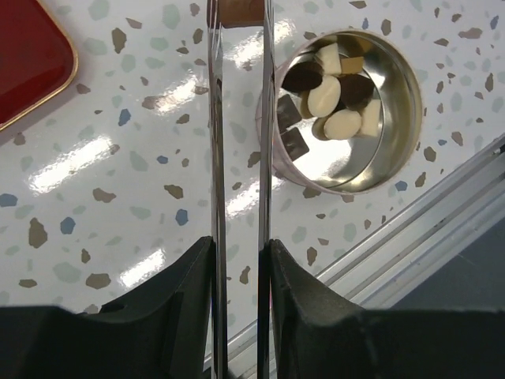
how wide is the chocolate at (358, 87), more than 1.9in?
No
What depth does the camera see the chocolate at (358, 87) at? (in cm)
It's roughly 28.0cm from the lens.
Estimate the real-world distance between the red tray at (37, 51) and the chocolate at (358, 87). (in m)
I'd say 0.274m.
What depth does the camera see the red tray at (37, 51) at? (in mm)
The camera is 248mm from the red tray at (37, 51).
